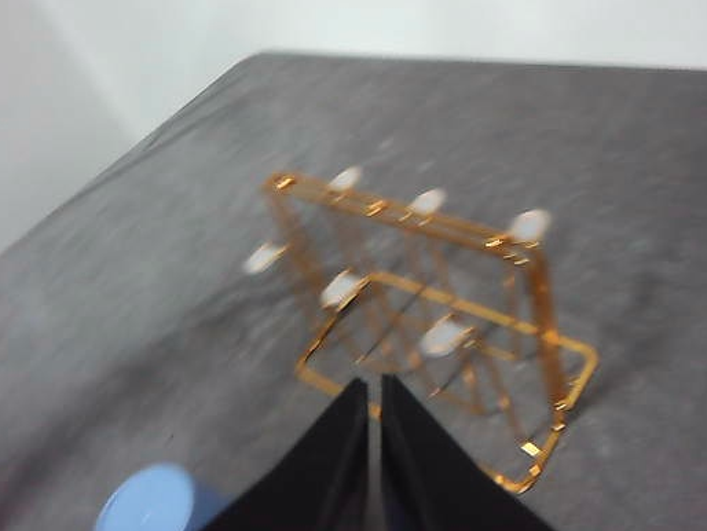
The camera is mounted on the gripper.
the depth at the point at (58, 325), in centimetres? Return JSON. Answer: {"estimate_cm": 72.1}
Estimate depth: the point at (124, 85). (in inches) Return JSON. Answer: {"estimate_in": 57.8}
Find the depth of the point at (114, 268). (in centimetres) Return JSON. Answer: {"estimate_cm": 76.4}
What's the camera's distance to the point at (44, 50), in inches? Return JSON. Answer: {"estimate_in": 54.1}
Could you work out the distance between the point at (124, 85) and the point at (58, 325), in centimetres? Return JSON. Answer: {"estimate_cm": 91.5}
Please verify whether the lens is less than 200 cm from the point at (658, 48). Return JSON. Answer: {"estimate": true}
